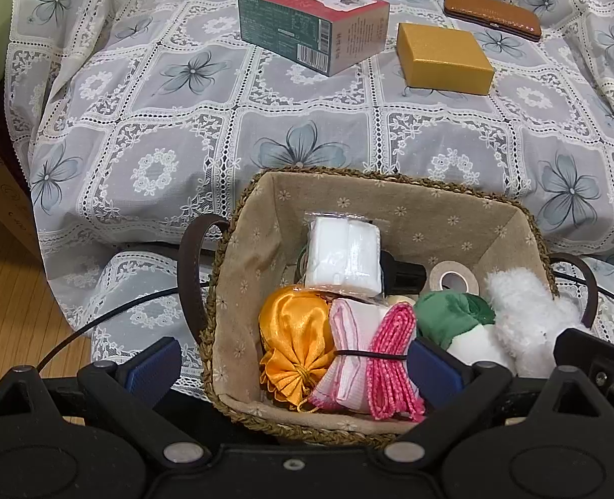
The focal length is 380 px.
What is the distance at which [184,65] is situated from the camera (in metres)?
0.359

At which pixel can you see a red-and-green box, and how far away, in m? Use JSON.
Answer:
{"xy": [312, 21], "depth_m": 0.306}

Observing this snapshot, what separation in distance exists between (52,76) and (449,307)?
48.8cm

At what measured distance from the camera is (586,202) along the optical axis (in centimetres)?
26.9

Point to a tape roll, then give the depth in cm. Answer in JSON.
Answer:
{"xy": [451, 278], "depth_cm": 31.4}

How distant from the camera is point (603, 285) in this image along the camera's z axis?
0.294 m

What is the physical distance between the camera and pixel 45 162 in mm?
307

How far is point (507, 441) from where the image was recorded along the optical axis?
57mm

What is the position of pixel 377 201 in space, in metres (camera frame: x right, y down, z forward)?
(0.055, -0.037, 0.288)

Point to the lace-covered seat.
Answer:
[191, 138]

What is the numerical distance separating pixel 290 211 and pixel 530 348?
20.2 cm

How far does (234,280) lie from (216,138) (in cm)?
13.0

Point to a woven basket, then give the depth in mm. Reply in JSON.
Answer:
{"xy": [392, 208], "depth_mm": 291}

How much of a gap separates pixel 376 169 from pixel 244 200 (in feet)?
0.344

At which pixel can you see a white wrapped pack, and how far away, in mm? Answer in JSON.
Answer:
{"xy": [345, 256], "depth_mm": 260}

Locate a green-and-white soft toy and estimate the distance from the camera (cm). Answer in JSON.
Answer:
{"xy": [457, 319], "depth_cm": 23.0}

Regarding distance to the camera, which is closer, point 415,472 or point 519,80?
point 415,472

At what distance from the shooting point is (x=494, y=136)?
0.937 feet

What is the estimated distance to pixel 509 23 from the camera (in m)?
0.410

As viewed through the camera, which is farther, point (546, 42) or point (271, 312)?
point (546, 42)

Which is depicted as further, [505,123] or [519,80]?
[519,80]

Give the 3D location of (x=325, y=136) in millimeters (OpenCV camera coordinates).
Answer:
(15, -91, 291)

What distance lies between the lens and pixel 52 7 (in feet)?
0.987
